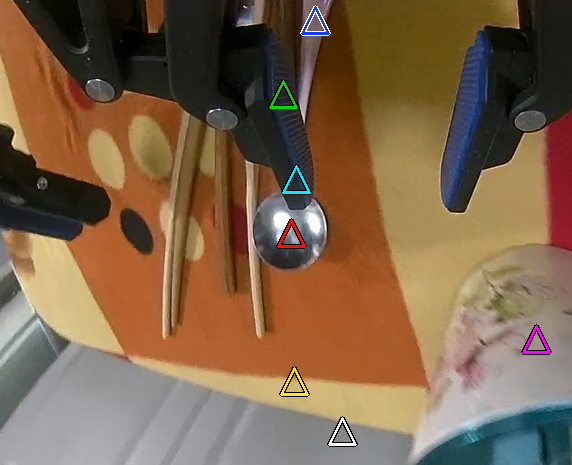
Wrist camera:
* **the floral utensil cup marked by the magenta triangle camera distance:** 0.115 m
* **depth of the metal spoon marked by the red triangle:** 0.210 m
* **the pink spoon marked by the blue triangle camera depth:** 0.170 m
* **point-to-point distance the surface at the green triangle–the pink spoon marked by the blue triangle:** 0.103 m
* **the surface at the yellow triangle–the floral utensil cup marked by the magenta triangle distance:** 0.204 m
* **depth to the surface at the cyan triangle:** 0.109 m
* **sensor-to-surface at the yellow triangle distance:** 0.290 m
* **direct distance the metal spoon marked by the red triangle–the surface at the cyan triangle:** 0.102 m
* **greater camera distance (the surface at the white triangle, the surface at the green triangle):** The surface at the white triangle
